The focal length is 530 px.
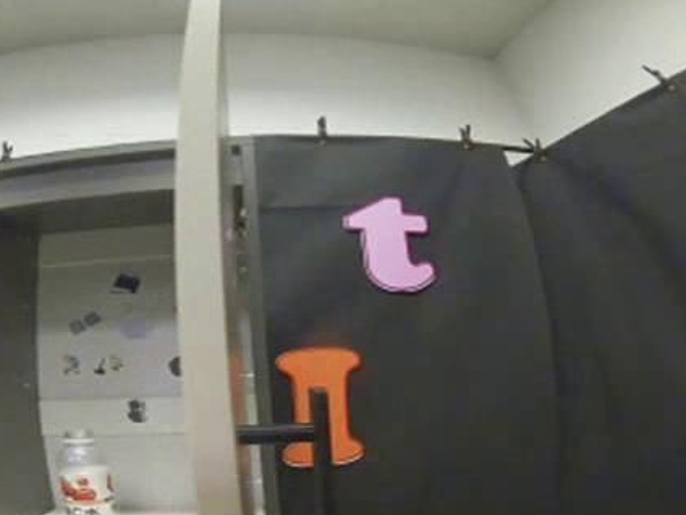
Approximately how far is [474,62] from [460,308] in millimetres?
1708

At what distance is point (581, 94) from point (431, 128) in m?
0.634

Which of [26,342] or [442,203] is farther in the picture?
[442,203]

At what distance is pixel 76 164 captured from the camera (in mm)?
595

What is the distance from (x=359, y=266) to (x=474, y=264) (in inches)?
10.42

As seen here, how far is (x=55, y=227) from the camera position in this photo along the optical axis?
75.3 centimetres

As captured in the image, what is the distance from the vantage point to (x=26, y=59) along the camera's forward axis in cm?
177.5

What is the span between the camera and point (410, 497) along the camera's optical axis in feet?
3.033

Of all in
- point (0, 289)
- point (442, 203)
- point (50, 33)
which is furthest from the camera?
point (50, 33)

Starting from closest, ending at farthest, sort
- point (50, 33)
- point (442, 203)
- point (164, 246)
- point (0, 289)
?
point (0, 289)
point (164, 246)
point (442, 203)
point (50, 33)

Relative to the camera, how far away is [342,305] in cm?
106.7

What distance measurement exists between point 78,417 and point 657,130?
132.4 cm

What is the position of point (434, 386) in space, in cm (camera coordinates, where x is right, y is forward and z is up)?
(19.4, 102.1, -29.4)

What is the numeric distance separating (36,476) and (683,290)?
123.9 cm

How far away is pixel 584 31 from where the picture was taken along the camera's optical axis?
5.482 feet

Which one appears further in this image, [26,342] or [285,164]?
[285,164]

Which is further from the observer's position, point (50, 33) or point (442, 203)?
point (50, 33)

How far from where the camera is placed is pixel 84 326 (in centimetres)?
78.2

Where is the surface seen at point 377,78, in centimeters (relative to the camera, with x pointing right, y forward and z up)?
(16.4, 206.5, 86.9)

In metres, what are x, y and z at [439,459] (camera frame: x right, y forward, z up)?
(0.208, 0.962, -0.455)

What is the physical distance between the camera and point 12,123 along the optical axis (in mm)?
1605

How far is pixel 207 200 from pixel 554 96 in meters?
2.109

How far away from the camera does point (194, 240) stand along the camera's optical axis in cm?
15.9
